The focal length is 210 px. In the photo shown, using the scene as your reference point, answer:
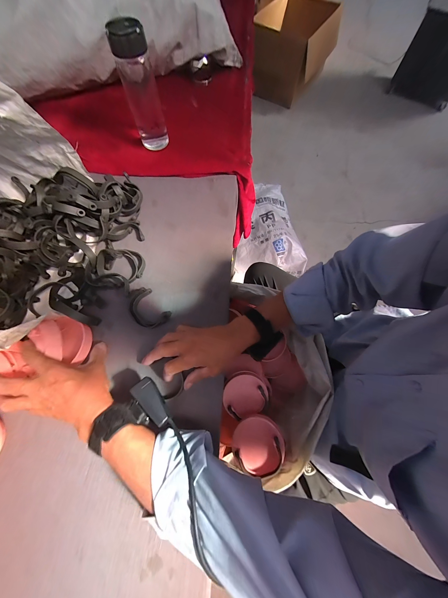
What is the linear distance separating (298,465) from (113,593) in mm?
310

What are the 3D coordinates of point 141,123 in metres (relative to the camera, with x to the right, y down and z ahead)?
(-0.212, -0.453, 0.537)

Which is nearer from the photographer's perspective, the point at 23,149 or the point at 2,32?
the point at 23,149

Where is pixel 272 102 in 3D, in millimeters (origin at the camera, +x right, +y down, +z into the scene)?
(453, -1841, 1955)

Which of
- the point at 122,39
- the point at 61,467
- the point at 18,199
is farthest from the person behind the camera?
the point at 18,199

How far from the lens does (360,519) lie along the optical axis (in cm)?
57.6

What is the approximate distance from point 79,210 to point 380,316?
0.676m

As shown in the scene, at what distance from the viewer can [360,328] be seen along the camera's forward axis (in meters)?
0.486

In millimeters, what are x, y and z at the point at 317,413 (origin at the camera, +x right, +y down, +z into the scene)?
(175, 214, 391)

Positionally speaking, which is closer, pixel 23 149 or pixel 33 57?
pixel 23 149

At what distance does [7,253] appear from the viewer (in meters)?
0.400

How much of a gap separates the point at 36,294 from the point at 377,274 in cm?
59.1

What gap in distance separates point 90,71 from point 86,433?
879mm

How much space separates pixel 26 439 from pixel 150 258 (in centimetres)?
37.1

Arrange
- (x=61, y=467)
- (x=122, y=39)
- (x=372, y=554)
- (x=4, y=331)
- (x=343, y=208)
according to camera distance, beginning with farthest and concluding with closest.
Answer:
(x=343, y=208) → (x=122, y=39) → (x=61, y=467) → (x=4, y=331) → (x=372, y=554)

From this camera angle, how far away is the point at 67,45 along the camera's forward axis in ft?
1.731

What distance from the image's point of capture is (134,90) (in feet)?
1.530

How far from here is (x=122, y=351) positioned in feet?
1.269

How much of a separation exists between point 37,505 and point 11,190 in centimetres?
61.0

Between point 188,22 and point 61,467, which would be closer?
point 61,467

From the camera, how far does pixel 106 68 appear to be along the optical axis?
0.586 m

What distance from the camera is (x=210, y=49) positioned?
0.644m

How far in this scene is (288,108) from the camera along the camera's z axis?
6.961 feet
